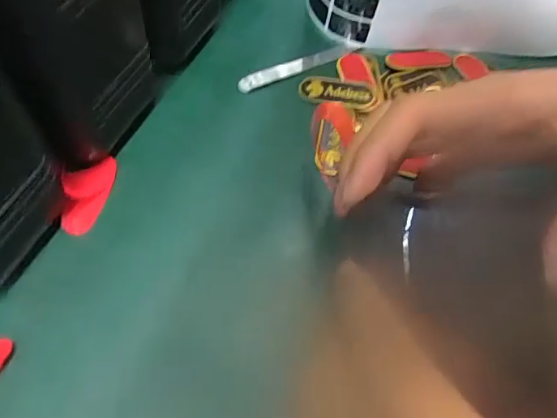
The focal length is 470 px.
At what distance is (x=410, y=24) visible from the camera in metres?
0.30

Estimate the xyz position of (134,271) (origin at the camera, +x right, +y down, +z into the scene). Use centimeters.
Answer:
(-7.2, 2.9, 24.1)

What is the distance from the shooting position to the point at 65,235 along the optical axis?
0.797 ft

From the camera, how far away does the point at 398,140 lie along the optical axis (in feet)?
0.63

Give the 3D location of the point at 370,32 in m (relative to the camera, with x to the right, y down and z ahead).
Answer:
(0.063, -0.121, 0.309)

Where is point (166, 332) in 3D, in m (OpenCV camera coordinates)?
(-0.052, 0.055, 0.229)

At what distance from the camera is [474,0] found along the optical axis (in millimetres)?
282

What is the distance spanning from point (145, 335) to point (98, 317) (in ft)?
0.08

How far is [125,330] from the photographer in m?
0.23

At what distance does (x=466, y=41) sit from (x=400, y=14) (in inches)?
2.33

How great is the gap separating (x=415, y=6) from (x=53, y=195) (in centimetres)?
23.6

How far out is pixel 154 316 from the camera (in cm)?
23.2

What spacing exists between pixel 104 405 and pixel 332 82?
0.713 feet

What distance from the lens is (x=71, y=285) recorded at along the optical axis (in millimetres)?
235

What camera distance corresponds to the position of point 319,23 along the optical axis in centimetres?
32.4

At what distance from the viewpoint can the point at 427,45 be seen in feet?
1.05
